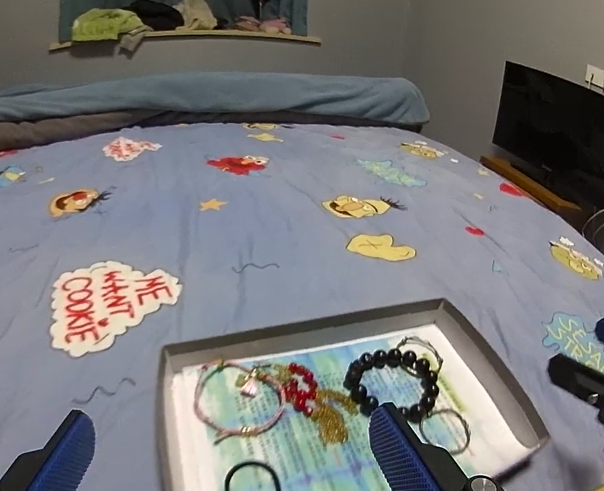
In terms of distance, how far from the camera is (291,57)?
2194 mm

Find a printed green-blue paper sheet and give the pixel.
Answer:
[331,475]

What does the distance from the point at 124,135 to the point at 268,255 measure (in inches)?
27.27

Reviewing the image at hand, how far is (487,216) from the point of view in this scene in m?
0.70

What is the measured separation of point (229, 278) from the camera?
43.0 centimetres

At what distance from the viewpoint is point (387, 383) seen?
319 mm

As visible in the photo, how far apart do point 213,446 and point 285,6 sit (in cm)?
260.0

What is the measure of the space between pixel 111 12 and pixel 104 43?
0.693 ft

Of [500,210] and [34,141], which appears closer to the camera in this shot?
[500,210]

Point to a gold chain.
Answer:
(331, 426)

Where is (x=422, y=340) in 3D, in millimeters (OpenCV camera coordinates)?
(128, 93, 367)

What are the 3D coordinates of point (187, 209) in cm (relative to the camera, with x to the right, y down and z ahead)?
(-18.0, -6.2, 57.9)

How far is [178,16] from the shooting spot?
1.93m

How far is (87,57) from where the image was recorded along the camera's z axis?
170.4 centimetres

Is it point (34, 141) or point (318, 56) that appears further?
point (318, 56)

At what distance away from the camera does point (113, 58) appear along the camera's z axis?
1780 mm

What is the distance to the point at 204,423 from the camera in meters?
0.26

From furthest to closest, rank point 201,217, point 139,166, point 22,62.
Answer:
point 22,62 → point 139,166 → point 201,217

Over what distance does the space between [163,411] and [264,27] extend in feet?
8.26
